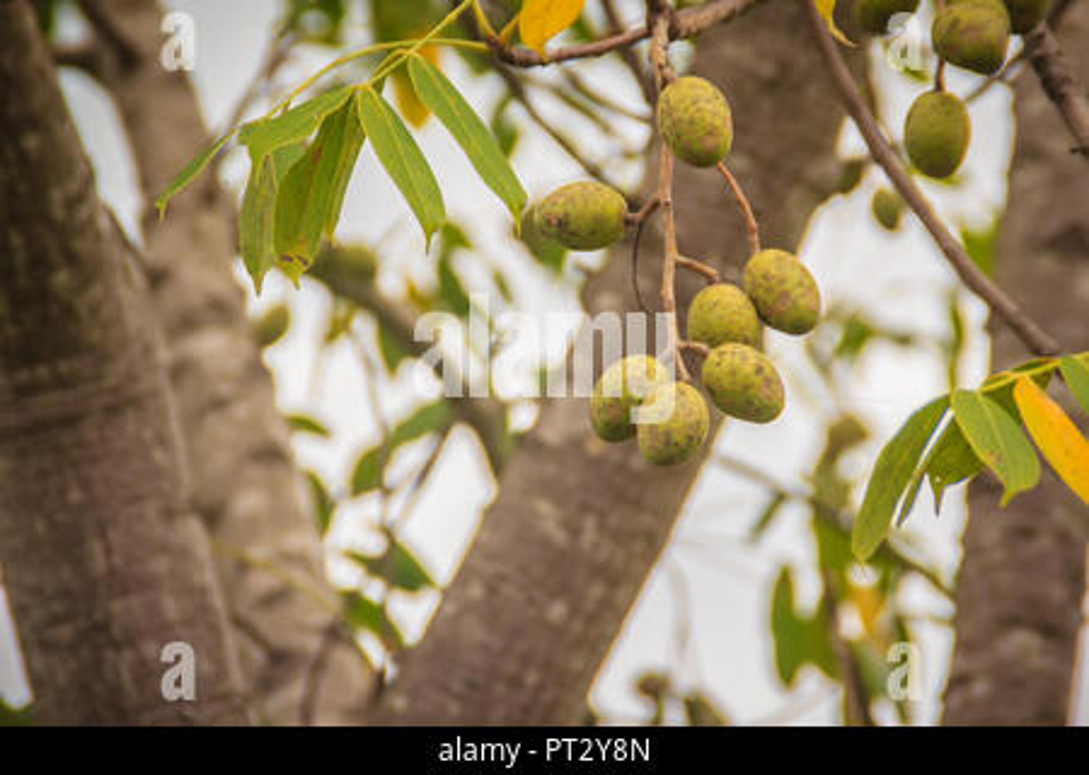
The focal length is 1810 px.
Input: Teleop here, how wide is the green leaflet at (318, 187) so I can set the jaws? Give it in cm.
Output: 3.4
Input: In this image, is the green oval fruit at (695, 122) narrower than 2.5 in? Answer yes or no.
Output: Yes
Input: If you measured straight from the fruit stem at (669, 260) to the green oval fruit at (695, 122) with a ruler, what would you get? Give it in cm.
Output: 7.8
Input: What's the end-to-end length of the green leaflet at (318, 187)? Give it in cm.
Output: 9.4
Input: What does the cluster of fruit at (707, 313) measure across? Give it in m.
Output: 0.152
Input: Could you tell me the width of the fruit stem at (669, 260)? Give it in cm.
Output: 0.6
